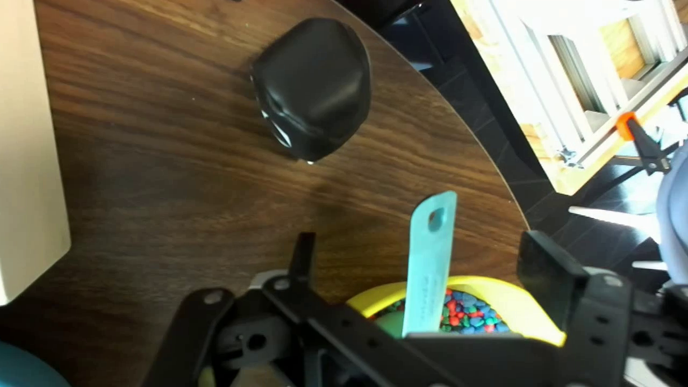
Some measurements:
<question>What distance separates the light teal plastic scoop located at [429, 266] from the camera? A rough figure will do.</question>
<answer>15 cm</answer>
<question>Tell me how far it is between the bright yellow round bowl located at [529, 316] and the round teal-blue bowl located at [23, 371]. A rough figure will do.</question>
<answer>24 cm</answer>
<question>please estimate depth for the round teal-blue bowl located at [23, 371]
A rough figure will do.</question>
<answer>17 cm</answer>
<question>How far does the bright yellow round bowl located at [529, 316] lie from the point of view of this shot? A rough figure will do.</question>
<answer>21 cm</answer>
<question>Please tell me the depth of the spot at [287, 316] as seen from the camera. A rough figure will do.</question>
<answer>10 cm</answer>
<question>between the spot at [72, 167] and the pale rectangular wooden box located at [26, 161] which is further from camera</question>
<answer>the spot at [72, 167]</answer>
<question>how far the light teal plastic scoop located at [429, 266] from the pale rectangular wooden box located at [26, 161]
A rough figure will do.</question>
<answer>16 cm</answer>
